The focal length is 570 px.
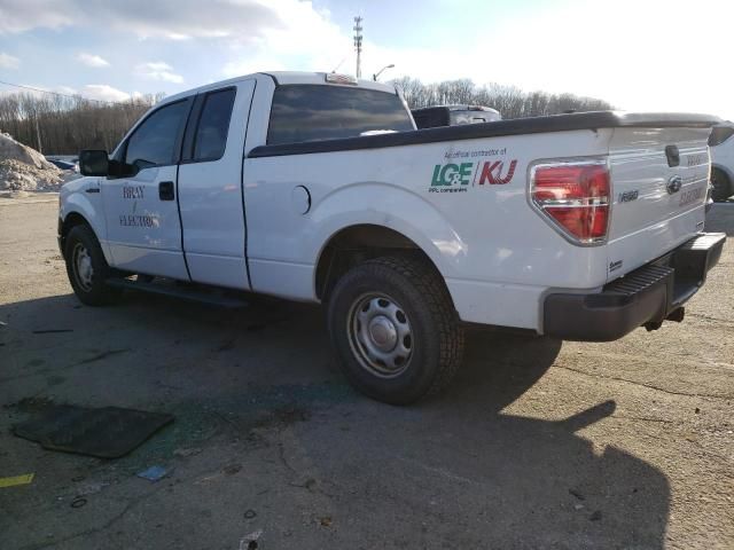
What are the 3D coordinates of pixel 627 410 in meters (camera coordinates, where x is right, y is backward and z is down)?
(1.49, -3.25, 0.78)

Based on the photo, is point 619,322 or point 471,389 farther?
point 471,389

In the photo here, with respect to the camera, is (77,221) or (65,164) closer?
(77,221)

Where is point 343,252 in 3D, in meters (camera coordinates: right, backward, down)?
(-0.16, -3.77, -0.15)

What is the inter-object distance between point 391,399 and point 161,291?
8.25ft

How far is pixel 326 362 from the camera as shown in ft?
14.0

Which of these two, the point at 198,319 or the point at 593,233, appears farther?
the point at 198,319

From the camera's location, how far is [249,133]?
410cm

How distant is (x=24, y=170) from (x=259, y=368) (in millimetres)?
39477

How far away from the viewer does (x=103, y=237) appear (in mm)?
5715

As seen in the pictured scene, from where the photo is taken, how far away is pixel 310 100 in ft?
14.6

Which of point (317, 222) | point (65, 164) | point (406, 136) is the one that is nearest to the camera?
point (406, 136)

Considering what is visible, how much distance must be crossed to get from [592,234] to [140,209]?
13.1 feet

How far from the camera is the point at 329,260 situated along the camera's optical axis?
375 cm

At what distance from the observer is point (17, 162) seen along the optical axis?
38688 mm

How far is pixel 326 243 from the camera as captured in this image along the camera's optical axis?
3.57m

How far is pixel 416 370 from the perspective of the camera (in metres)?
3.24

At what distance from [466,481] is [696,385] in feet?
5.97

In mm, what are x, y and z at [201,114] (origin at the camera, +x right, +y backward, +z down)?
(-1352, -4629, -1314)

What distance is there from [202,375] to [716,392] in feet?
11.0

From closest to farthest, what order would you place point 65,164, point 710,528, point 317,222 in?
point 710,528
point 317,222
point 65,164

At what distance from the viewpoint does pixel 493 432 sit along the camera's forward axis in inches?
122

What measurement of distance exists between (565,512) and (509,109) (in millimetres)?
57530
